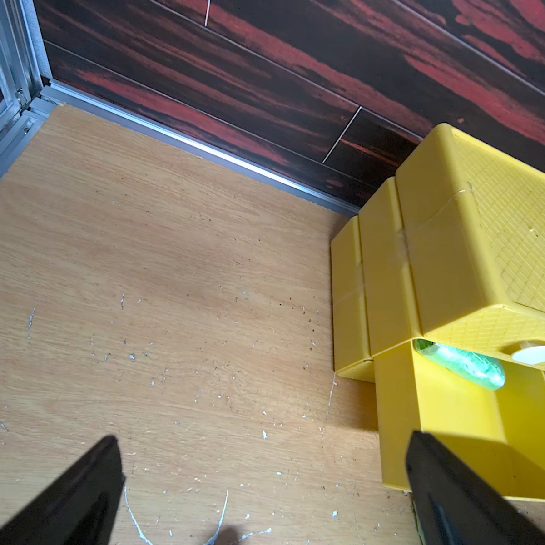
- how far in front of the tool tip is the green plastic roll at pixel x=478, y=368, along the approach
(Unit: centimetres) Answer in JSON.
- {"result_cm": 19.8}
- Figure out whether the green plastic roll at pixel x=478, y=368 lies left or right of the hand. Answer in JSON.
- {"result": "right"}
